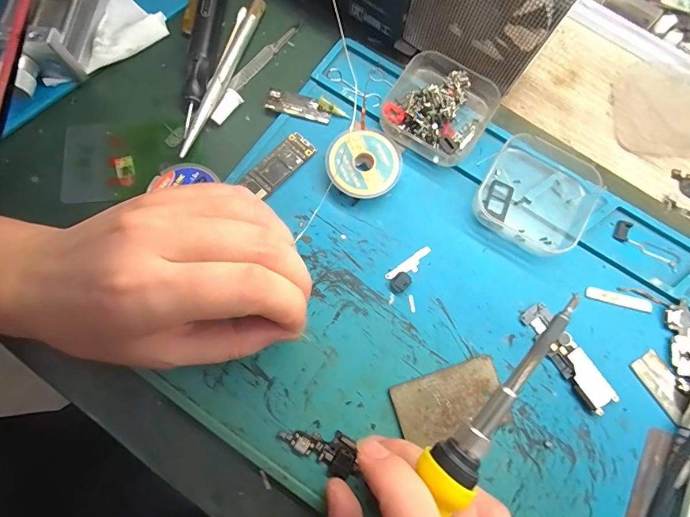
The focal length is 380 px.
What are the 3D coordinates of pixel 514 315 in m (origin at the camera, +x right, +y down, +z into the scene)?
(0.100, 0.033, 0.221)

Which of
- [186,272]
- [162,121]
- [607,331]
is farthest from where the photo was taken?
[162,121]

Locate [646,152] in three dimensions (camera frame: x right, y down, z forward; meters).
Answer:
(0.206, -0.072, 0.257)

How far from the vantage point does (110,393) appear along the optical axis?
7.98 inches

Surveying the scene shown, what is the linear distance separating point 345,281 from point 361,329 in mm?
30

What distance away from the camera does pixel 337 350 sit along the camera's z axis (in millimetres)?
214

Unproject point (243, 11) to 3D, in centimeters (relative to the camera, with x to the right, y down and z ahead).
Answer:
(-7.0, -17.2, 26.1)

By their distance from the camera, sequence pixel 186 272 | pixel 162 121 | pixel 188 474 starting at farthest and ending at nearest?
pixel 162 121 > pixel 188 474 > pixel 186 272

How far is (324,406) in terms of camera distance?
0.206m

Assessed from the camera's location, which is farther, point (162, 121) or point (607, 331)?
point (162, 121)

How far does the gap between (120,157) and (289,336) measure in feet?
0.545

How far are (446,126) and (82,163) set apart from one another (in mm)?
231

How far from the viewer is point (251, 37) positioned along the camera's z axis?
0.852 ft

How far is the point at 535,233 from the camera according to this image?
228 mm

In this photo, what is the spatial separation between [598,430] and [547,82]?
22.7 cm

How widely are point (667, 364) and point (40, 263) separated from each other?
326 mm

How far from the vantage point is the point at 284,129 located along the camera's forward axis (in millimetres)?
244

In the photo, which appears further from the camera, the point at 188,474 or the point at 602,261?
the point at 602,261

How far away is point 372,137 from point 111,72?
0.599ft

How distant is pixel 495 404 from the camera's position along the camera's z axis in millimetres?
146

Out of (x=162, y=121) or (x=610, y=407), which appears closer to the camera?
(x=610, y=407)

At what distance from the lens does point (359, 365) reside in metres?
0.211

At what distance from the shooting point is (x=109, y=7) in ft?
0.840
